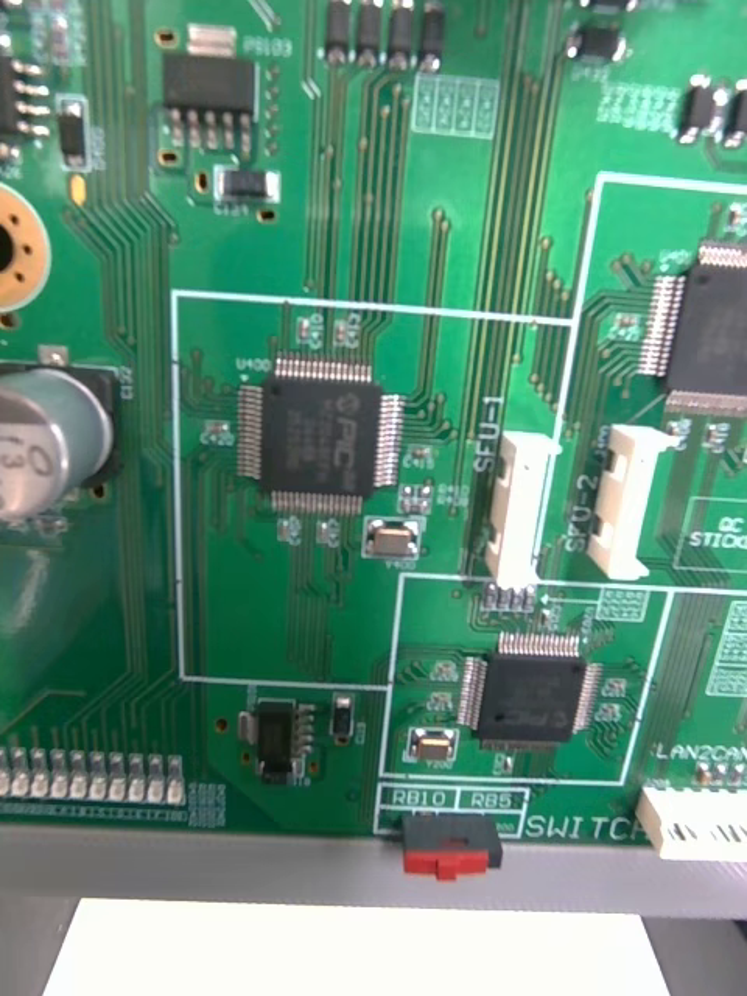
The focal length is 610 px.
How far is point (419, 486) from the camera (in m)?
0.054
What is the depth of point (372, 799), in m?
0.066
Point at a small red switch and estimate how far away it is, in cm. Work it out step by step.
Pixel: (453, 848)
Endpoints: (403, 848), (501, 848)
Span in pixels = 501 − 403 = 98 px
Physical span ≈ 1.0 cm
Depth = focal length × physical span ÷ span in pixels = 610 × 1.0 ÷ 98 = 6.2 cm
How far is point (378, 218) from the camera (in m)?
0.047
